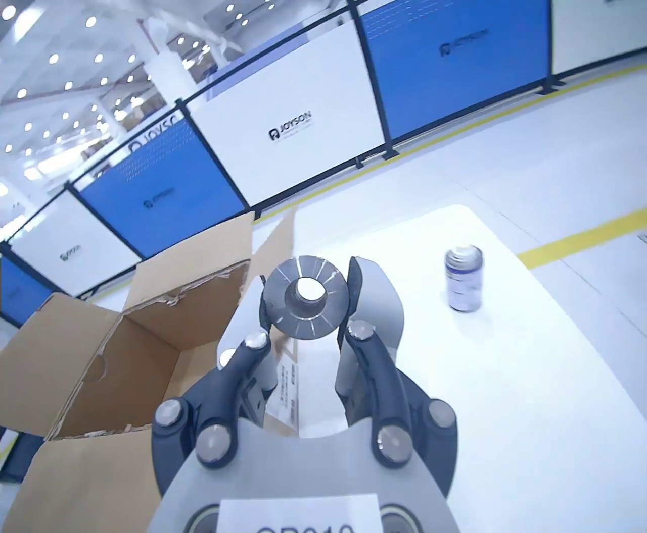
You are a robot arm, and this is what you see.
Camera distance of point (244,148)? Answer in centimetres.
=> 225.0 centimetres
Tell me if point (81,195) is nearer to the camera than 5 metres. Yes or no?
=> yes
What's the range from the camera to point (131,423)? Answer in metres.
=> 0.410 metres
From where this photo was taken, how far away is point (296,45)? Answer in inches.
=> 71.5 inches
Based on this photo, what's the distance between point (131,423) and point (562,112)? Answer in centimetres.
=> 292.3 centimetres
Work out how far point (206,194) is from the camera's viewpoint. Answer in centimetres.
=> 247.4 centimetres
